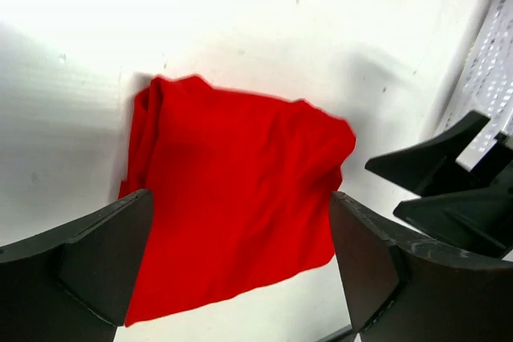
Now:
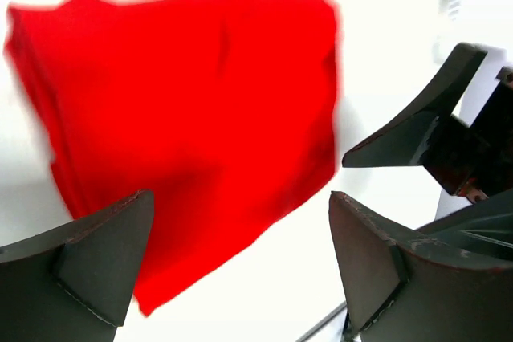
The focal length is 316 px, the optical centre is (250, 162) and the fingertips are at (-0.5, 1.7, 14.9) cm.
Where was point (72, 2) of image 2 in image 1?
[190, 79]
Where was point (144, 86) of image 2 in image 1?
[213, 146]
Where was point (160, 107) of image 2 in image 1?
[219, 163]
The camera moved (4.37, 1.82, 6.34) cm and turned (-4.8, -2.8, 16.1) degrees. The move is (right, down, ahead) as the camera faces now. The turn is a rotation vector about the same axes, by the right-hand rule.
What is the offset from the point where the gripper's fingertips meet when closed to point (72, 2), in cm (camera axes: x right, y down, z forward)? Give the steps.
Same point in image 1: (190, 79)
Lens distortion: small
Corrected for the turn = (190, 79) rotated by (4.8, 2.8, -16.1) degrees = (180, 70)
Disparity in x = 180 - 72 = 108 px
Pixels from centre = 180 - 250 = -70 px
Depth = (focal length · move right - pixels from centre · move ahead) / disparity = (316 · 4.37 - (-70) · 6.34) / 108 = (1380.92 - (-443.8)) / 108 = 1824.72 / 108 = 16.9 cm
Right of the camera ≈ -9.7 cm
Down from the camera ≈ -8.7 cm
Offset = (right, down, depth) - fingertips = (-9.7, -8.7, 16.9) - (-0.5, 1.7, 14.9) = (-9.2, -10.4, 2.0) cm
Between the fingers? no
